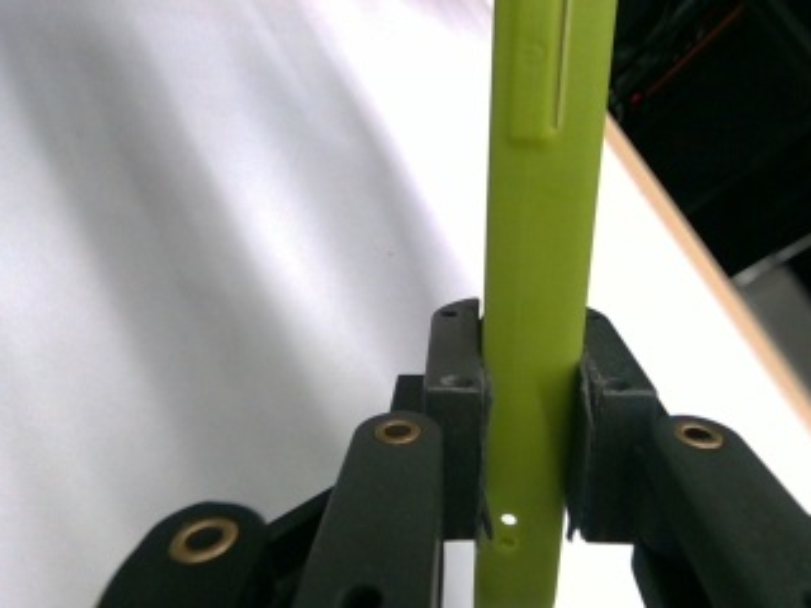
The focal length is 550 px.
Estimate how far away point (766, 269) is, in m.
1.51
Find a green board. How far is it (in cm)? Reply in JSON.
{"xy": [553, 31], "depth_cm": 6.9}
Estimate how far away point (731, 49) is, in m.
1.34
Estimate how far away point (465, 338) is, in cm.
9.0
